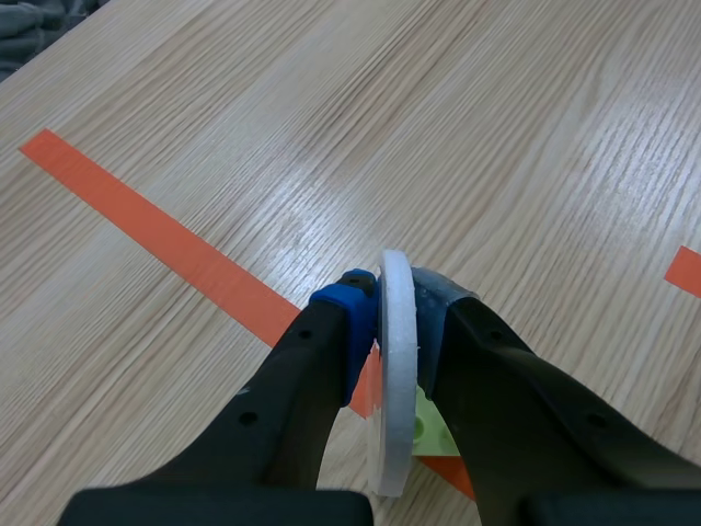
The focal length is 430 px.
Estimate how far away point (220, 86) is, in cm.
25.5
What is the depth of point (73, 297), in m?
0.21
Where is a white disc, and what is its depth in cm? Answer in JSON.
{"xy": [392, 389], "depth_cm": 9.4}
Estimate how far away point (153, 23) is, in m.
0.29
